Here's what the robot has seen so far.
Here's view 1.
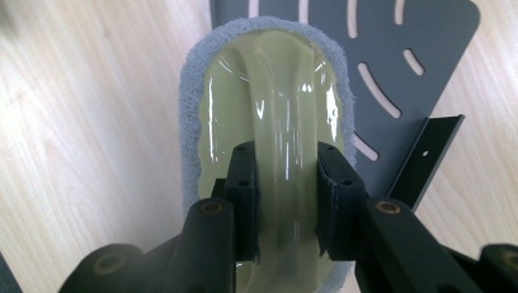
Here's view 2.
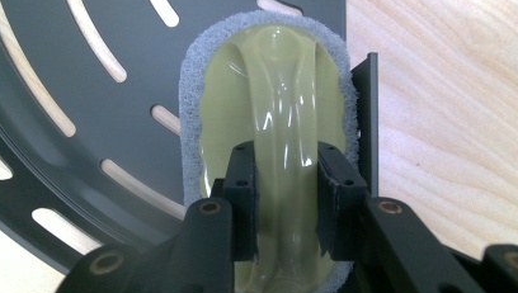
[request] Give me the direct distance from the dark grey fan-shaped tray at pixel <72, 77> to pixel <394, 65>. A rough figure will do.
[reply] 172 mm
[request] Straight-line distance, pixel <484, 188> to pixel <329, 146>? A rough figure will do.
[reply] 118 mm
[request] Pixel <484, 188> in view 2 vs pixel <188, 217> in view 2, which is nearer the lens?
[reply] pixel <188, 217> in view 2
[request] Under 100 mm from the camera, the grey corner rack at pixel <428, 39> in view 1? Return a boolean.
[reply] false
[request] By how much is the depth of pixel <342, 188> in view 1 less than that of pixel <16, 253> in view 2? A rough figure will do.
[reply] 77 mm
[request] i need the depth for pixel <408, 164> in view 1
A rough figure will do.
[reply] 230 mm
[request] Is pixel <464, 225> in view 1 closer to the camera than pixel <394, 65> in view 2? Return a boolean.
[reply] false
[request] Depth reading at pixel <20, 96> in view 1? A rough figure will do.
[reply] 213 mm
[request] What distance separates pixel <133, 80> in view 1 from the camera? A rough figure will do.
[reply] 217 mm
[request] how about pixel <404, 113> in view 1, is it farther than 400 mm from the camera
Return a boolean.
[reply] false
